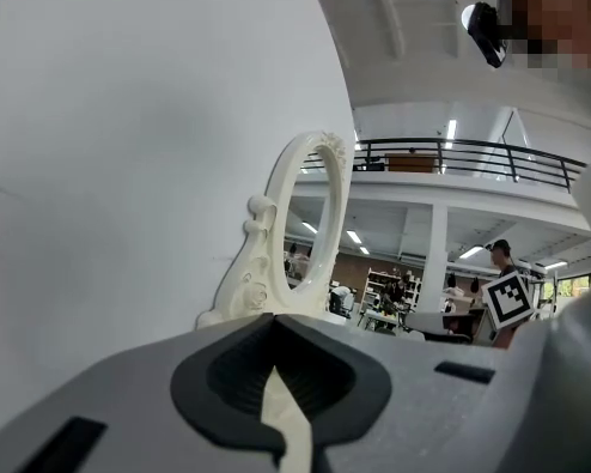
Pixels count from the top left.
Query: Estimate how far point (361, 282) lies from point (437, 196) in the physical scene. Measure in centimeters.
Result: Best guess: 517.5 cm.
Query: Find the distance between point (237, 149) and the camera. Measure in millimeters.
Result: Depth: 364 mm.
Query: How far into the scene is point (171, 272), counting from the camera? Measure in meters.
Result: I'd say 0.279 m.
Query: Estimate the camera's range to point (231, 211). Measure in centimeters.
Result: I'd estimate 38.0 cm.
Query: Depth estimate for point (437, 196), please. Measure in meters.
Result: It's 2.363 m away.
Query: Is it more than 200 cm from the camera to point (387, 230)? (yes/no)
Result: Yes.
